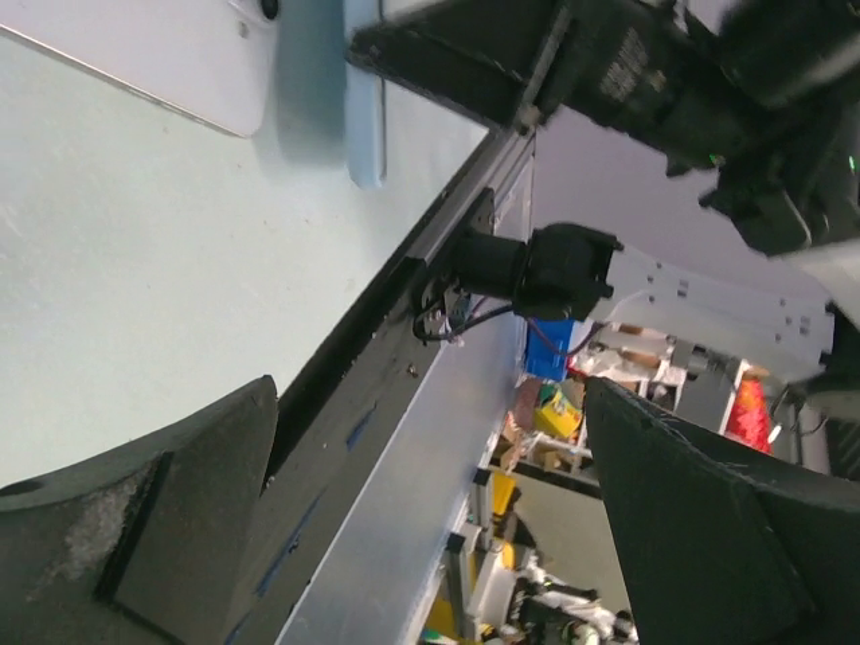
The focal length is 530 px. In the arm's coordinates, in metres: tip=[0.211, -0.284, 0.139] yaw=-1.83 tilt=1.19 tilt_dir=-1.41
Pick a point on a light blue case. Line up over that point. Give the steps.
Light blue case: at (366, 88)
Where the gripper would land: (107, 309)
Error right in the picture ≈ 0.137 m
Error up in the picture ≈ 0.067 m
Picture right, in the arm's axes = (cos(yaw), sin(yaw)) = (cos(-1.83), sin(-1.83)) = (-0.256, -0.967)
Picture up, in the arm's axes = (-sin(yaw), cos(yaw)) = (0.967, -0.256)
Move = error right × picture right + error up × picture up = 0.137 × (-0.256, -0.967) + 0.067 × (0.967, -0.256) = (0.030, -0.150) m
Target = tip + move = (0.211, -0.284) + (0.030, -0.150) = (0.241, -0.434) m
Distance to move = √(0.030² + (-0.150)²) = 0.153 m
Lined up already (within 0.02 m)? 0.153 ≥ 0.02, so no
